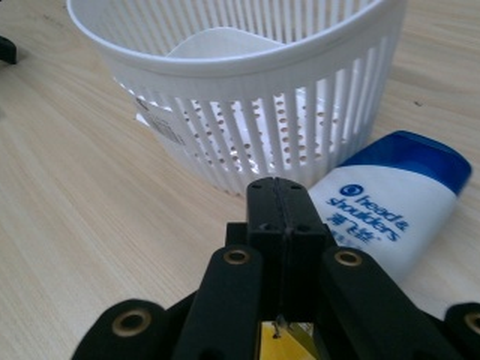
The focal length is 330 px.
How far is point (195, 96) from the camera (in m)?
0.122
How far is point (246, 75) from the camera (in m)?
0.109
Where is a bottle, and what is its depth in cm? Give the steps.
Position in the image: (383, 198)
Endpoints: (345, 160), (439, 228)
Size in pixels = √((439 - 345)² + (228 - 160)²) = 116 px
True size ≈ 5.0 cm
Distance = focal length · true size / size in pixels = 330 · 5.0 / 116 = 14.2 cm
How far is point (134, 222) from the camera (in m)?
0.201
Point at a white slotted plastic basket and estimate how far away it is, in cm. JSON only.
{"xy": [251, 75], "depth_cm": 10.9}
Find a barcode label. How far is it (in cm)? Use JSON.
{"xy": [158, 116], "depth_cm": 14.9}
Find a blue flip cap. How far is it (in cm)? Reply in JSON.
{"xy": [408, 152], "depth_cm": 15.3}
